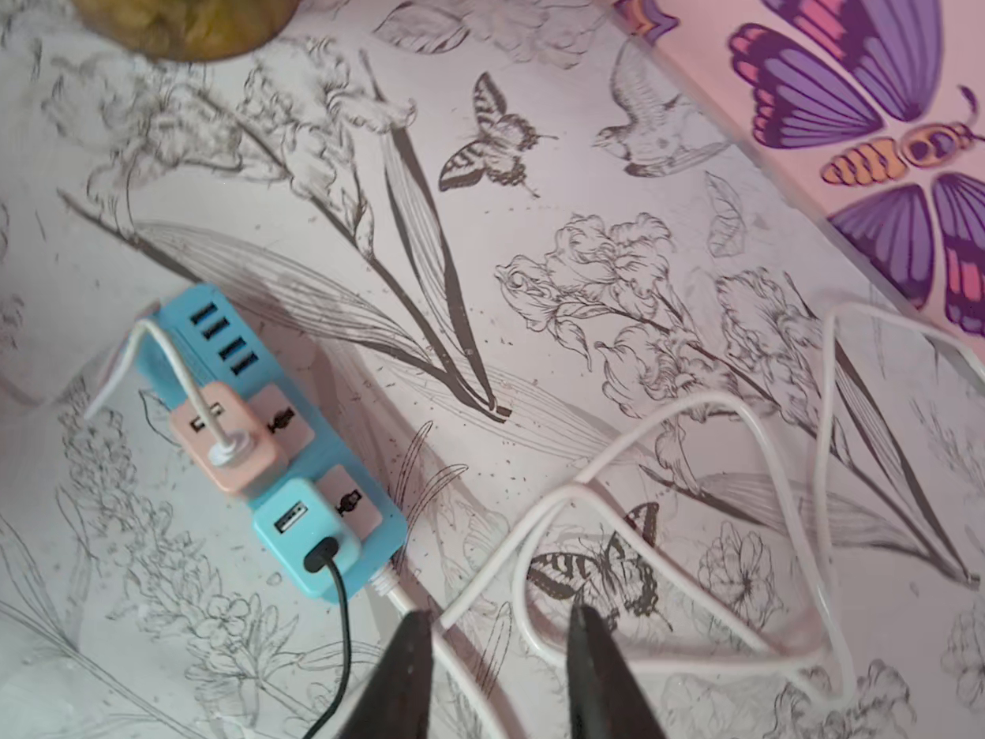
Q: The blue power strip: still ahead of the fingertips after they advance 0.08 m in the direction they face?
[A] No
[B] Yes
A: [B] Yes
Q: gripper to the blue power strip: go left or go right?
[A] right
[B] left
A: [B] left
